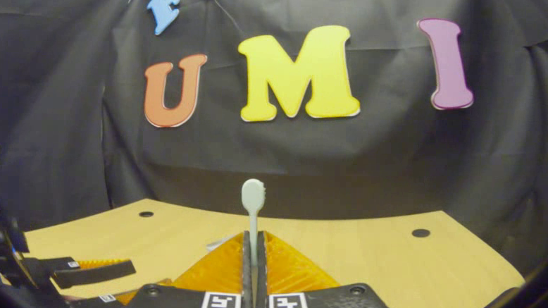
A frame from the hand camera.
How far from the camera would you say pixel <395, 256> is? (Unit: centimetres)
39.6 cm
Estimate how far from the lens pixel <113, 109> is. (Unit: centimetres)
83.2 cm
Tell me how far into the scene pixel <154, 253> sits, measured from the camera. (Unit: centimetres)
43.7 cm
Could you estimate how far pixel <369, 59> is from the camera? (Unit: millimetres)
547 mm
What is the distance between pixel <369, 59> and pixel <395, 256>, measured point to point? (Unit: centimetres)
57.5 cm
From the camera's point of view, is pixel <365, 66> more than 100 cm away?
Nope
